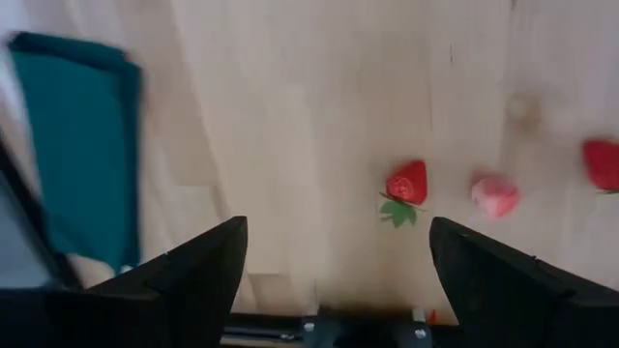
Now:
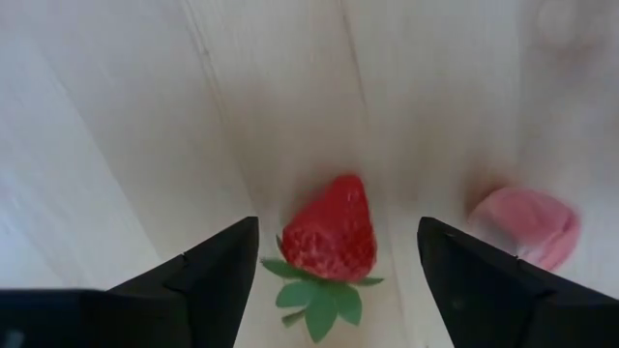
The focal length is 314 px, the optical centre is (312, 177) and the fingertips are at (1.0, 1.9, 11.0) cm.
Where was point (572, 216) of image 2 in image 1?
[515, 190]
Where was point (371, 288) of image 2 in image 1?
[422, 212]
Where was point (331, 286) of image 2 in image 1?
[405, 205]
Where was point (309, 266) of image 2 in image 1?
[399, 192]
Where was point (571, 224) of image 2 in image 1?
[514, 193]
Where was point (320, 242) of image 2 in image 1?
[406, 184]
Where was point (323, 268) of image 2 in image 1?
[405, 194]
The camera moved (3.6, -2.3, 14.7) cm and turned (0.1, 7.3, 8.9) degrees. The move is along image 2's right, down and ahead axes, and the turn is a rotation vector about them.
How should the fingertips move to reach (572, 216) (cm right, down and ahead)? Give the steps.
Match in image 1: (515, 190)
Lens distortion: small
With the camera's turn undone = (515, 190) rotated by (-0.1, -7.3, -8.9) degrees = (462, 163)
Parallax in x = 462 − 572 = -110 px
Pixels from centre = 462 − 312 = 150 px
Depth = (focal length × move right − pixels from centre × move ahead) ÷ parallax = (314 × 3.6 − 150 × 14.7) ÷ (-110) = (1130.4 − 2205) ÷ (-110) = -1074.6 ÷ (-110) = 9.8 cm
Right of the camera = (x − centre x) × depth ÷ focal length = (572 − 312) × 9.8 ÷ 314 = 8.1 cm
Down from the camera = (y − centre y) × depth ÷ focal length = (216 − 177) × 9.8 ÷ 314 = 1.2 cm
From the fingertips = (right, down, depth) − fingertips = (8.1, 1.2, 9.8) − (1.0, 1.9, 11.0) = (7.1, -0.7, -1.2) cm
Between the fingers? no
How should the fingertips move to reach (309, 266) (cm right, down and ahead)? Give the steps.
Match in image 1: (399, 192)
Lens distortion: small
With the camera's turn undone = (399, 192) rotated by (-0.1, -7.3, -8.9) degrees = (359, 182)
Parallax in y = 182 − 266 = -84 px
Pixels from centre = 182 − 177 = 5 px
Depth = (focal length × move down − pixels from centre × move ahead) ÷ parallax = (314 × (-2.3) − 5 × 14.7) ÷ (-84) = (-722.2 − 73.5) ÷ (-84) = -795.7 ÷ (-84) = 9.5 cm
Right of the camera = (x − centre x) × depth ÷ focal length = (309 − 312) × 9.5 ÷ 314 = -0.1 cm
Down from the camera = (y − centre y) × depth ÷ focal length = (266 − 177) × 9.5 ÷ 314 = 2.7 cm
From the fingertips = (right, down, depth) − fingertips = (-0.1, 2.7, 9.5) − (1.0, 1.9, 11.0) = (-1.1, 0.8, -1.5) cm
Between the fingers? yes
